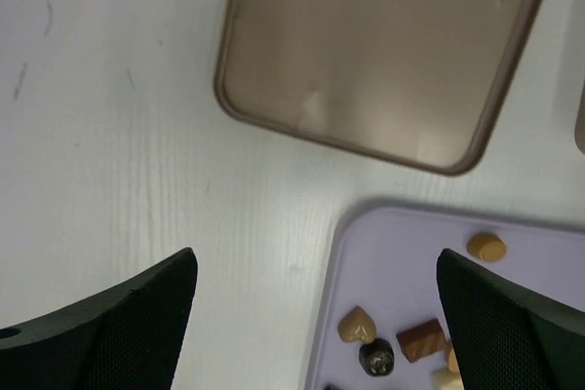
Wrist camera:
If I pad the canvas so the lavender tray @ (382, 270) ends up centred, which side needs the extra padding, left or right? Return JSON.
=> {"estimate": "right"}
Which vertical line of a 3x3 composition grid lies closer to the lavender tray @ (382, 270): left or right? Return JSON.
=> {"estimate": "right"}
